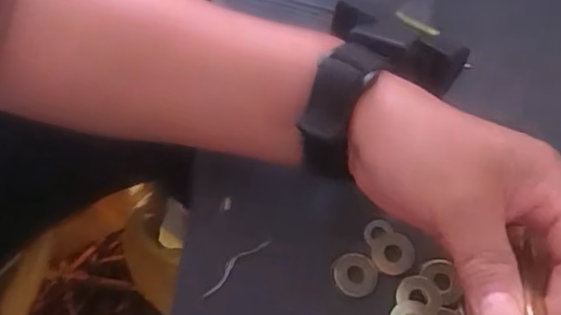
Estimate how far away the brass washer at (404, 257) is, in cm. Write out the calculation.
Endpoints: (370, 253), (414, 253)
Physical size ≈ 2.5 cm
Apparent size = 414 - 370 = 44 px
Focal length ≈ 600 px
Depth = focal length · physical size / apparent size = 600 · 2.5 / 44 = 34.1 cm
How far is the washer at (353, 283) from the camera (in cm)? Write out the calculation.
Endpoints: (332, 273), (378, 273)
Physical size ≈ 2.6 cm
Apparent size = 378 - 332 = 46 px
Depth = focal length · physical size / apparent size = 600 · 2.6 / 46 = 33.9 cm
